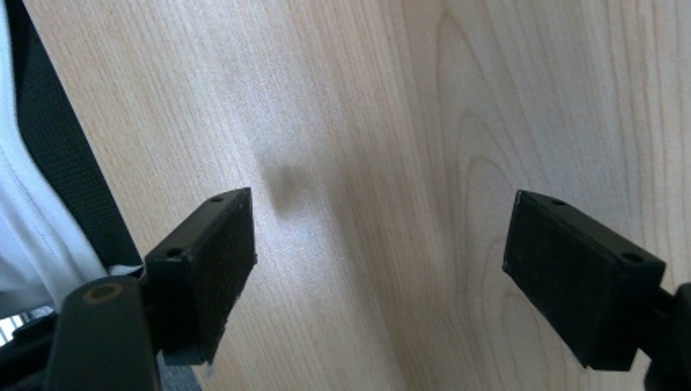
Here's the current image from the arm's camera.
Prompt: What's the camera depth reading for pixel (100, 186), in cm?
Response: 17.0 cm.

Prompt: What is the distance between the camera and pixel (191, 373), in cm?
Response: 14.4 cm.

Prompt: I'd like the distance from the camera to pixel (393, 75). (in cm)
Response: 11.5 cm.

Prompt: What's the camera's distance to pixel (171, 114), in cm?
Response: 12.0 cm.

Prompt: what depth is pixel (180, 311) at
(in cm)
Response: 6.5 cm.

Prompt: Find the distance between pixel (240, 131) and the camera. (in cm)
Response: 12.1 cm.

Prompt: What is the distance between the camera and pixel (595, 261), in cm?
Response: 6.8 cm.

